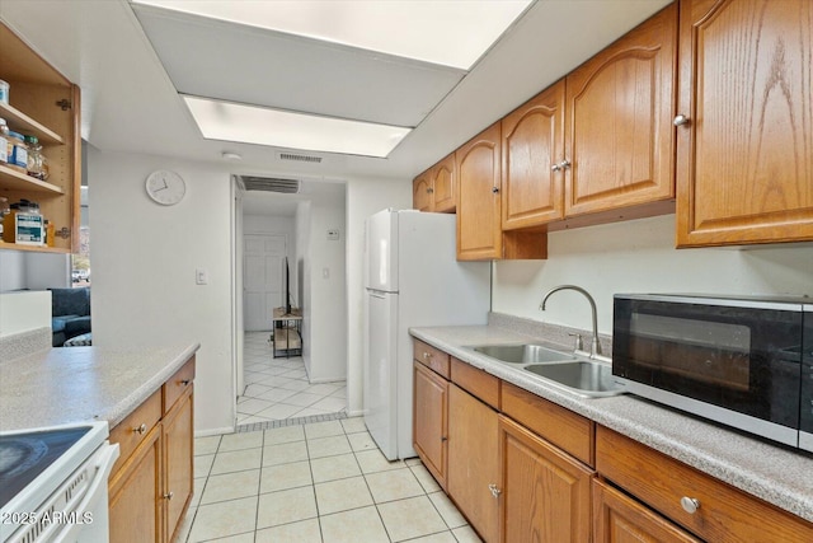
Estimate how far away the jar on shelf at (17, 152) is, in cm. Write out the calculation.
Edges: (18, 132), (18, 167)
Physical size: about 12.3 cm
Size in pixels = 167 - 132 = 35 px
Focal length: about 370 px
Depth = focal length * physical size / size in pixels = 370 * 12.3 / 35 = 130.0 cm
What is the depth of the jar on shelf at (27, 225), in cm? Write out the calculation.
Edges: (24, 199), (24, 245)
Physical size: about 16.7 cm
Size in pixels = 245 - 199 = 46 px
Depth = focal length * physical size / size in pixels = 370 * 16.7 / 46 = 134.3 cm
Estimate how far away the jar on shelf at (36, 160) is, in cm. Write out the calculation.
Edges: (35, 136), (37, 178)
Physical size: about 16.2 cm
Size in pixels = sqrt((37 - 35)^2 + (178 - 136)^2) = 42 px
Depth = focal length * physical size / size in pixels = 370 * 16.2 / 42 = 142.7 cm
